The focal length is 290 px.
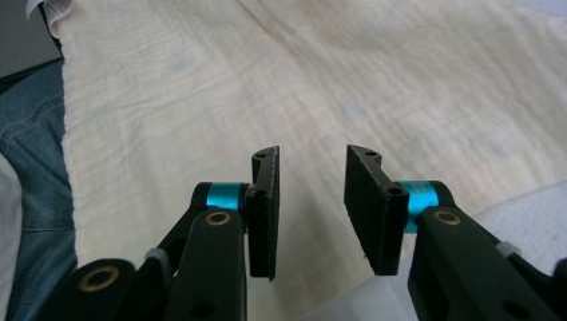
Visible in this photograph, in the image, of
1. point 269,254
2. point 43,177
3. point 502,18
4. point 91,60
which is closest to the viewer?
point 269,254

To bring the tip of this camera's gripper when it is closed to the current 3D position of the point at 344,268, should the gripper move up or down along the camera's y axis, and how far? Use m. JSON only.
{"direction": "down", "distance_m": 0.036}

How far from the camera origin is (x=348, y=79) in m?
0.166

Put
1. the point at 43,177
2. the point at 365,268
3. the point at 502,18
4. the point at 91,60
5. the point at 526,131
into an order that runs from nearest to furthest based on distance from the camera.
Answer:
the point at 365,268 < the point at 526,131 < the point at 502,18 < the point at 91,60 < the point at 43,177

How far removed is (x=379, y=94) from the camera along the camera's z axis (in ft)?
0.516

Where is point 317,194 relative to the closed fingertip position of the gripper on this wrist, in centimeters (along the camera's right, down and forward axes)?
(0.7, 0.9, 2.0)

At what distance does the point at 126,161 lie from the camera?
0.157 meters

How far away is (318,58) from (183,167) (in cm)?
10.3

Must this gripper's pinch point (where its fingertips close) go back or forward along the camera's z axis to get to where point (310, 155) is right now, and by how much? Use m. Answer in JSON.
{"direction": "forward", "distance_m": 0.030}

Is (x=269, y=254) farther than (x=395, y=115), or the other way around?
(x=395, y=115)

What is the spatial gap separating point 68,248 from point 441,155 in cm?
29.8

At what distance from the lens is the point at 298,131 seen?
151 mm

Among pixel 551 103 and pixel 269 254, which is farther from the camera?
pixel 551 103

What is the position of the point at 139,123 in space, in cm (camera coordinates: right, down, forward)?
(-8.4, -2.1, 17.0)

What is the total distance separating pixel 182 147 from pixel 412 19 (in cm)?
16.4

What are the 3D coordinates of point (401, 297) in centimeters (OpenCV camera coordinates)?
(4.4, 5.1, 10.6)

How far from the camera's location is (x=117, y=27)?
0.748ft

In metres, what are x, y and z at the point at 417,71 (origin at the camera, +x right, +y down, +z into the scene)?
(0.076, -0.050, 0.162)

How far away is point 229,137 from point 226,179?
2.8 centimetres

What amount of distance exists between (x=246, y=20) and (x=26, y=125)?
262mm

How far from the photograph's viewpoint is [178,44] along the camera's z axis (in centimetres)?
20.4

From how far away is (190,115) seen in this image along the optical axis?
168 millimetres

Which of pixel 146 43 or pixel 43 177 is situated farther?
pixel 43 177

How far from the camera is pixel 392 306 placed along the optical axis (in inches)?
4.15

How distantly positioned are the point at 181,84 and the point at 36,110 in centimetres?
23.0

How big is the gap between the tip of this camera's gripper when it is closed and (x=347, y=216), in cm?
2.9

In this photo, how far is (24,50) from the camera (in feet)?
4.132
